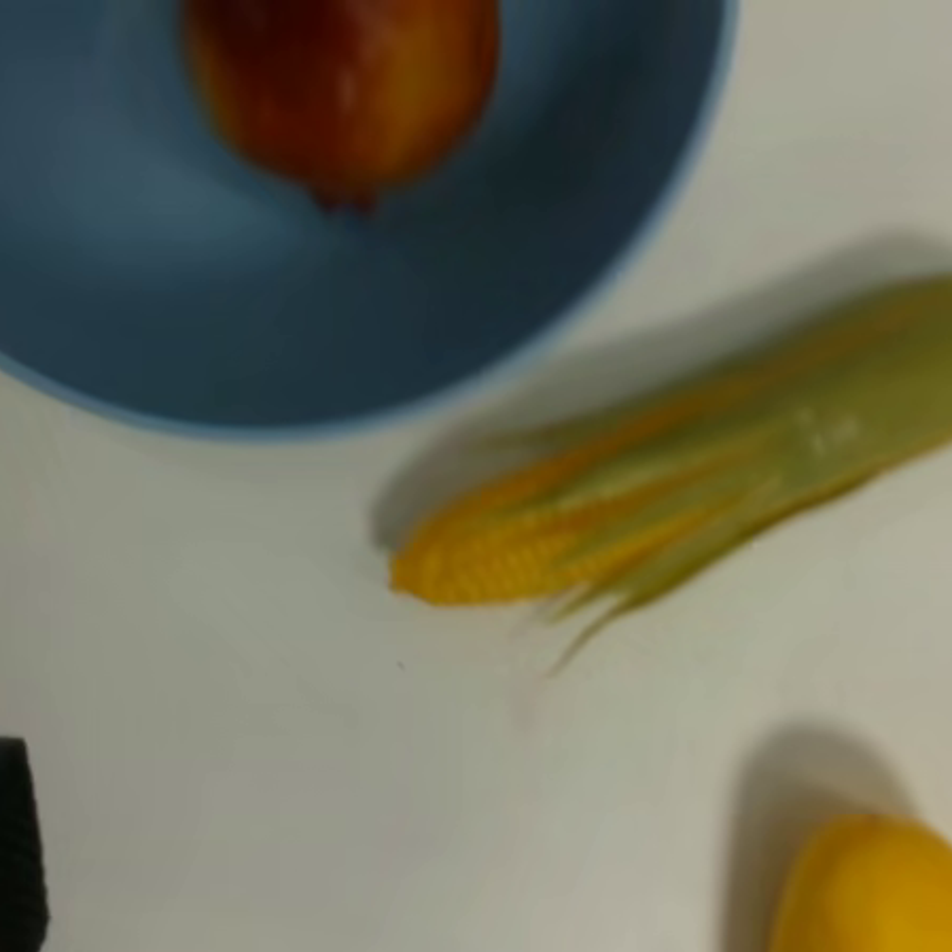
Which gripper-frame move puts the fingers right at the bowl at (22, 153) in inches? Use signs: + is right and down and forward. (-4.7, -1.3, 9.5)
